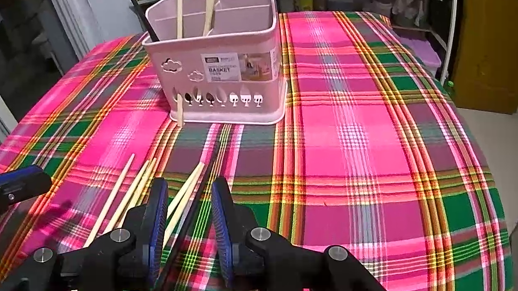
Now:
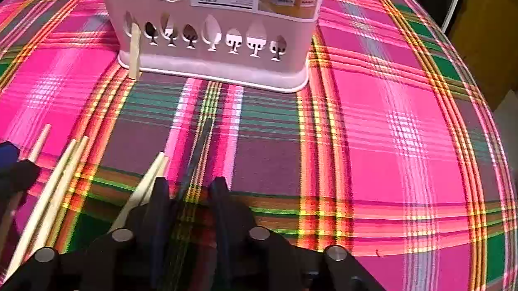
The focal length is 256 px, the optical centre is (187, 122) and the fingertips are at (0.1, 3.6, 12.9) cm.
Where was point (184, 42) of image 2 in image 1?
[207, 103]
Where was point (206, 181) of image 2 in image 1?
[222, 174]
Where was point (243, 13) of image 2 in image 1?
[235, 83]
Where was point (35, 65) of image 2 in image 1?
[112, 121]
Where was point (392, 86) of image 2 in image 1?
[345, 108]
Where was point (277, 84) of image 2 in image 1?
[263, 120]
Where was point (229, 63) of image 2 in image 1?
[233, 112]
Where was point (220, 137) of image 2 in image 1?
[229, 151]
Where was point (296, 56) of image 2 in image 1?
[270, 103]
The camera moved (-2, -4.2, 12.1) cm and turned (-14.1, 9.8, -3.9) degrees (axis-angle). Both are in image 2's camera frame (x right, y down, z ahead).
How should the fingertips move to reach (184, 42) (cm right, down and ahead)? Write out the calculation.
Same point in image 1: (207, 103)
Lens distortion: too large to triangulate
Estimated depth ≈ 16.2 cm
Right of the camera = (x - centre x) × depth / focal length = (184 - 187) × 16.2 / 256 = -0.2 cm
Down from the camera = (y - centre y) × depth / focal length = (42 - 122) × 16.2 / 256 = -5.1 cm
Offset = (right, down, depth) - fingertips = (-0.2, -5.1, 16.2) - (0.1, 3.6, 12.9) = (-0.3, -8.7, 3.3) cm
Would closing now pinch that exact spot? no
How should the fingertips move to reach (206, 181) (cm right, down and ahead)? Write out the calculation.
Same point in image 1: (222, 174)
Lens distortion: small
Without the rotation = (222, 174) rotated by (14.1, -9.8, 3.9) degrees = (176, 111)
Shift in y = 111 - 181 = -70 px
Pixels from centre = 111 - 122 = -11 px
Depth = (focal length × move down - pixels from centre × move ahead) / shift = (256 × (-4.2) - (-11) × 12.1) / (-70) = (-1075.2 - (-133.1)) / (-70) = -942.1 / (-70) = 13.5 cm
Right of the camera = (x - centre x) × depth / focal length = (206 - 187) × 13.5 / 256 = 1.0 cm
Down from the camera = (y - centre y) × depth / focal length = (181 - 122) × 13.5 / 256 = 3.1 cm
Offset = (right, down, depth) - fingertips = (1.0, 3.1, 13.5) - (0.1, 3.6, 12.9) = (0.9, -0.5, 0.6) cm
Would closing now pinch that exact spot? maybe
